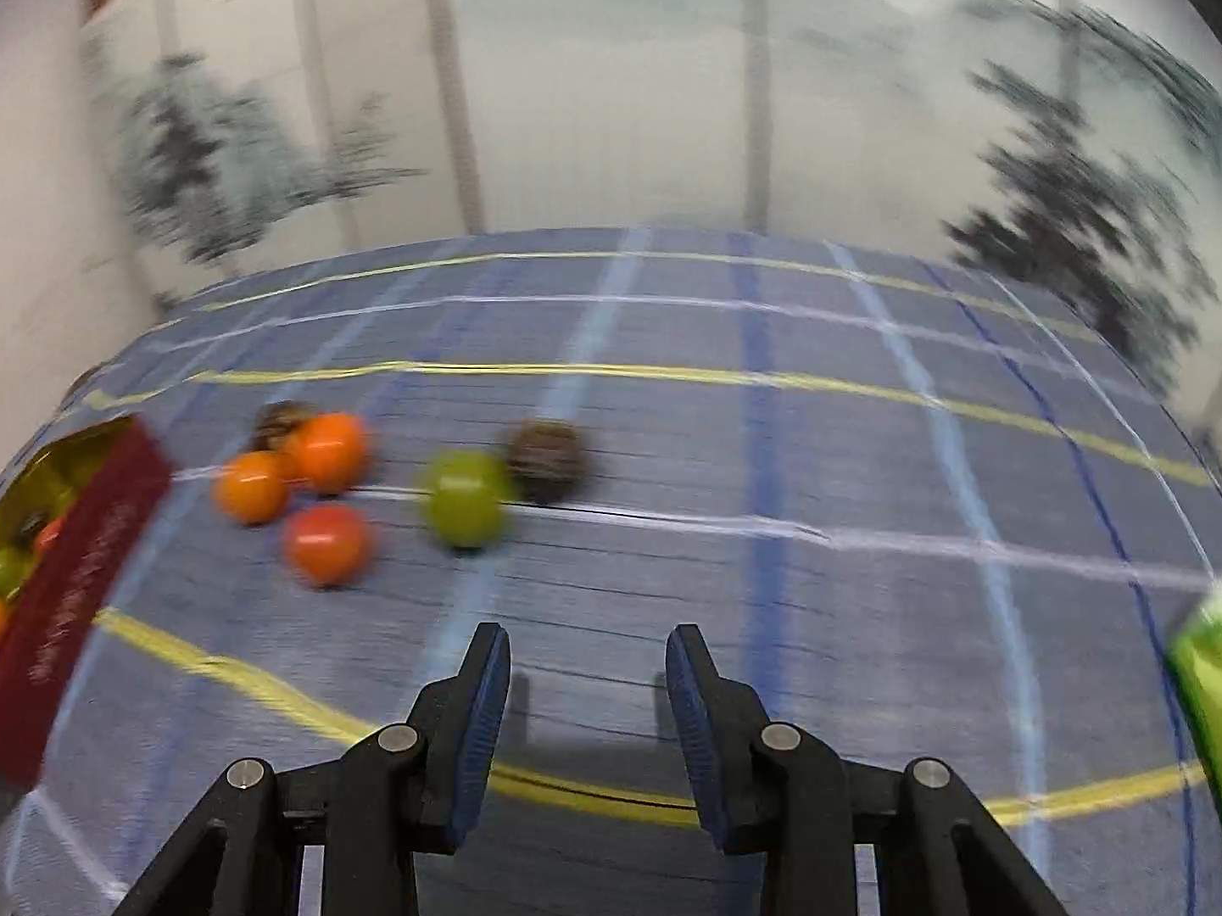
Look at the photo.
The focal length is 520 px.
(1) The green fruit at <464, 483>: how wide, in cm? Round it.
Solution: 3 cm.
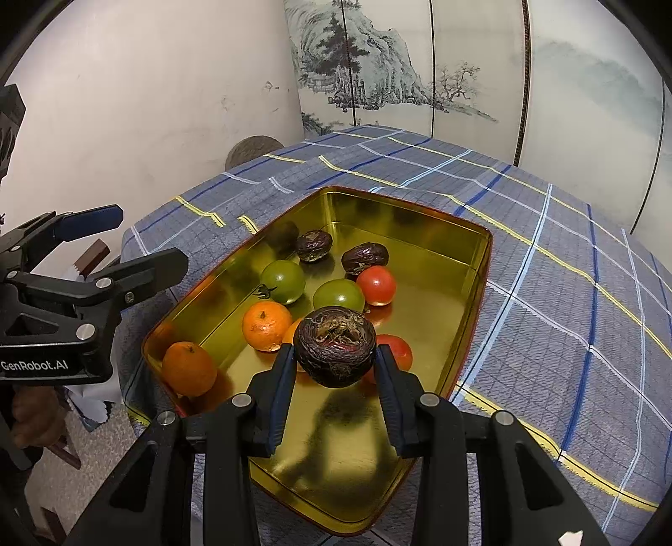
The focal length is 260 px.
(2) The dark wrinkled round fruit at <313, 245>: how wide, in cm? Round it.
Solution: 4 cm.
